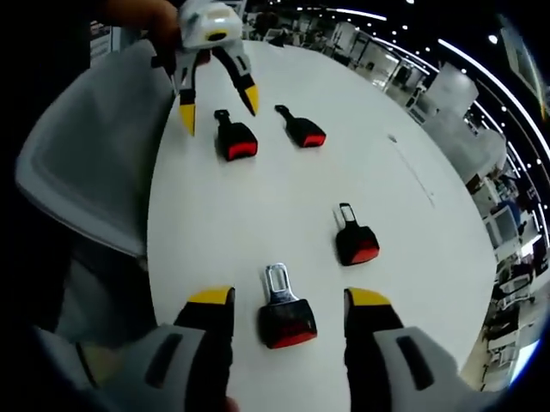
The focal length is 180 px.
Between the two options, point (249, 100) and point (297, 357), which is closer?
point (297, 357)

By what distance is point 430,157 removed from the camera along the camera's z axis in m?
0.525

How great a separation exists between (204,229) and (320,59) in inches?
56.63

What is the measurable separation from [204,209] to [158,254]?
0.258ft

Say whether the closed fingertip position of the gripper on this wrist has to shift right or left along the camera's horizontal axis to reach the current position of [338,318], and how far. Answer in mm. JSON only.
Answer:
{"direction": "right", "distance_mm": 62}

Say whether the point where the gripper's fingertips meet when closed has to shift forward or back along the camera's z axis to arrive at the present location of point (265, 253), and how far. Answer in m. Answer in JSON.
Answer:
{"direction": "forward", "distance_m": 0.073}

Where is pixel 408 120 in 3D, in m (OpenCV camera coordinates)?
(0.678, -0.476, 0.702)

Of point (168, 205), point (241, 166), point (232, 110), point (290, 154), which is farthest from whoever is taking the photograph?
point (232, 110)

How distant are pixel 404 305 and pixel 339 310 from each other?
12.3 cm

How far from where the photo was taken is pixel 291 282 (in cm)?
18.8

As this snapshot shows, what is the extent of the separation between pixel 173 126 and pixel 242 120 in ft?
0.447

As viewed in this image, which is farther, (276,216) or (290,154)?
(290,154)

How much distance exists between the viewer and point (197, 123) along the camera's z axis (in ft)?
0.941

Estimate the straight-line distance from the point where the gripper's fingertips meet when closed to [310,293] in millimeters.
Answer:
74

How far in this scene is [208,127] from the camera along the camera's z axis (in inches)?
11.25

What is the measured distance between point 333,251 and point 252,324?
132 millimetres

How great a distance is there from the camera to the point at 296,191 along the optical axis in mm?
254

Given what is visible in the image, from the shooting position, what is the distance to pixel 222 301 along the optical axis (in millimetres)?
85

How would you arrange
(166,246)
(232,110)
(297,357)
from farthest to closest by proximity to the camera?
1. (232,110)
2. (166,246)
3. (297,357)

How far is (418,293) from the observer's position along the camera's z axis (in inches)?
8.46

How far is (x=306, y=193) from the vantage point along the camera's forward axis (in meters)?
0.257

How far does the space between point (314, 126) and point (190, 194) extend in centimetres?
24.3

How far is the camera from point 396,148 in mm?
436

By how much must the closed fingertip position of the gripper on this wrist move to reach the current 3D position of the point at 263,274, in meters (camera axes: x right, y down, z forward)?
(-0.023, 0.007, 0.061)

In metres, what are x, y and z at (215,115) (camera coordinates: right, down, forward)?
(-0.129, -0.187, 0.307)

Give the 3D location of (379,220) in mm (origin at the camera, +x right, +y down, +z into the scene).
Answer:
(162, 16, 268)

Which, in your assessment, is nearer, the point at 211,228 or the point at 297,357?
the point at 297,357
